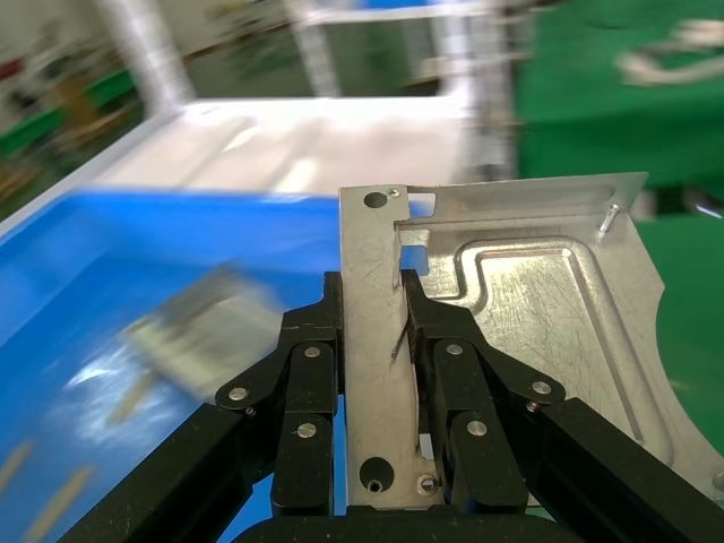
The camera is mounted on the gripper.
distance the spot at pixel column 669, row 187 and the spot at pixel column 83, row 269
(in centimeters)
That's roughly 125.5 cm.
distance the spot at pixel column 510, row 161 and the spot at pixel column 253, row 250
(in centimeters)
That's roughly 97.5 cm.
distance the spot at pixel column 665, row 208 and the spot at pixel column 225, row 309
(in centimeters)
That's roughly 120.8 cm.
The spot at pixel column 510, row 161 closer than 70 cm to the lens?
nope
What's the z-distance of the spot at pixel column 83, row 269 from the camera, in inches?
I'd say 17.7 in.
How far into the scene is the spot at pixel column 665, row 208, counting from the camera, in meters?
I'd estimate 1.226 m.
